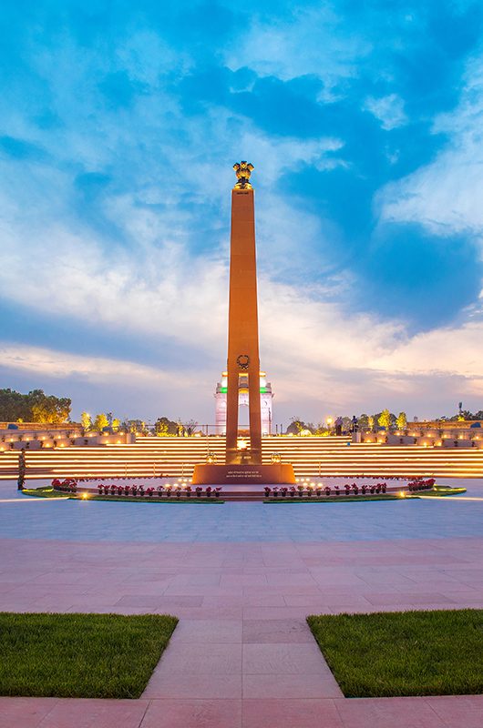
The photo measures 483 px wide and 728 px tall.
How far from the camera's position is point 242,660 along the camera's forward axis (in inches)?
223

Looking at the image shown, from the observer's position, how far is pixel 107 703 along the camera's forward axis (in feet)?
15.1

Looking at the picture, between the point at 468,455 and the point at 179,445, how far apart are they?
22773mm

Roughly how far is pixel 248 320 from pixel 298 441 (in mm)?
14969

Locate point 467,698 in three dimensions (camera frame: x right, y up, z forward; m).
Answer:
(2.10, -3.12, 4.64)

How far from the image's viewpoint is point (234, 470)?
29125 mm

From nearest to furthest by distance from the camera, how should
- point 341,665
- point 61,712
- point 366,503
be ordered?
point 61,712, point 341,665, point 366,503

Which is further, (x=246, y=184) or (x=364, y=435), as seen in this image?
(x=364, y=435)

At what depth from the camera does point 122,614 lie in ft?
23.7

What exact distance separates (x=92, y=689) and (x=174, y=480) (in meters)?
26.8

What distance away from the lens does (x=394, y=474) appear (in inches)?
1388

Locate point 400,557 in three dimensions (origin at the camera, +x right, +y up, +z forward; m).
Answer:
(3.61, -4.40, 11.30)

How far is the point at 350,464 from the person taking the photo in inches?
1459

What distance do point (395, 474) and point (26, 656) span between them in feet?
108

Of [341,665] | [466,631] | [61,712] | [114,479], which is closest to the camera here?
[61,712]

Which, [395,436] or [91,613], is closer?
[91,613]

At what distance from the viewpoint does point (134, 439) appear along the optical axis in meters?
47.5

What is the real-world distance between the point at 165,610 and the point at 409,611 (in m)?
3.61

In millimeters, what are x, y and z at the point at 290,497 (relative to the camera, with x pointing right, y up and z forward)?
(2283, -6251, 23297)

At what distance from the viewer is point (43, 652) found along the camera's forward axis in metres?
5.64

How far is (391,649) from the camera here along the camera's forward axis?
5.71 m

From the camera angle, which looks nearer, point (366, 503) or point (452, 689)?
point (452, 689)

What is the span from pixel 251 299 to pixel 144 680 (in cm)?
2983
